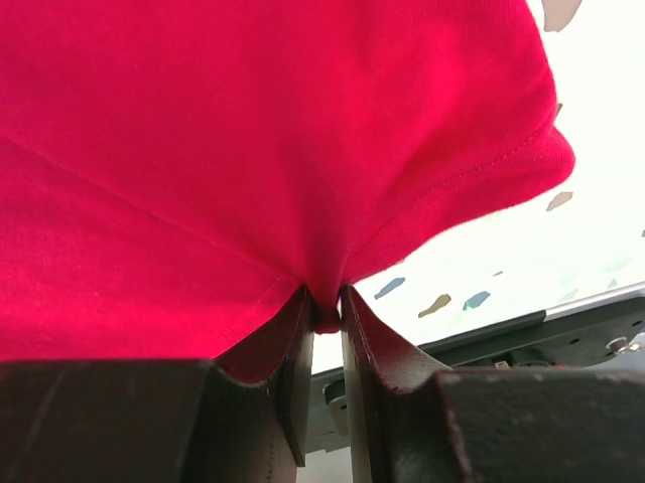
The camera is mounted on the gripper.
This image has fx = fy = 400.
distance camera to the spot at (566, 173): 5.2 inches.
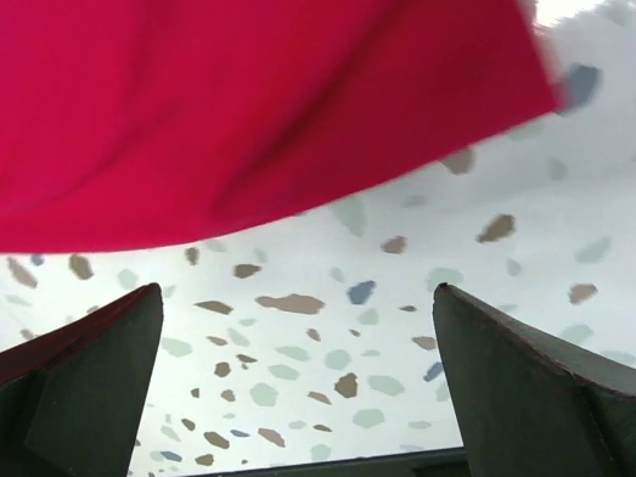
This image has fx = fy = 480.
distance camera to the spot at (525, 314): 7.8 inches.
